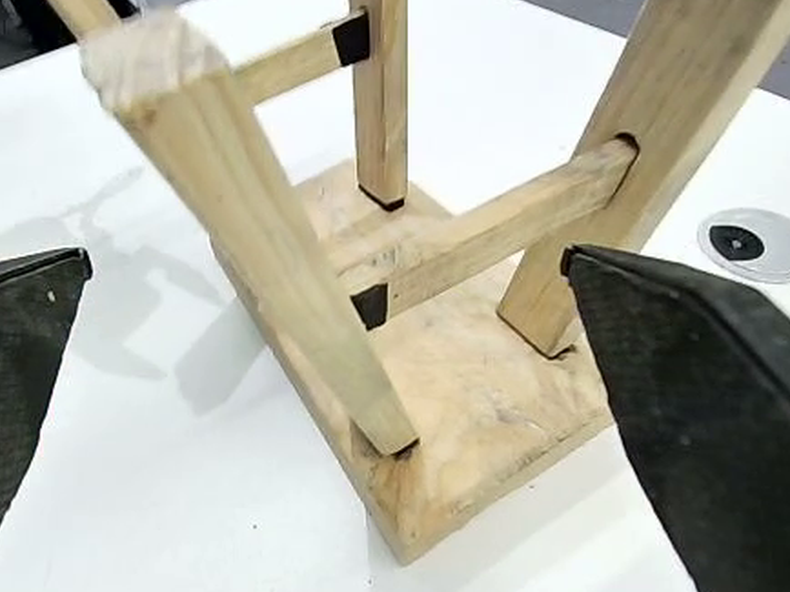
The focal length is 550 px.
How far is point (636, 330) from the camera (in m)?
0.079
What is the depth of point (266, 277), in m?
0.113
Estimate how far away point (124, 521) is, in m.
0.269
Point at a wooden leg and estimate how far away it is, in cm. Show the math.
Position in the image: (659, 90)
Edges: (635, 24), (746, 94)
Apparent size = √((746 − 635)² + (94 − 24)²) = 131 px
Physical size ≈ 3.4 cm
Distance = focal length × physical size ÷ apparent size = 550 × 3.4 ÷ 131 = 14.3 cm
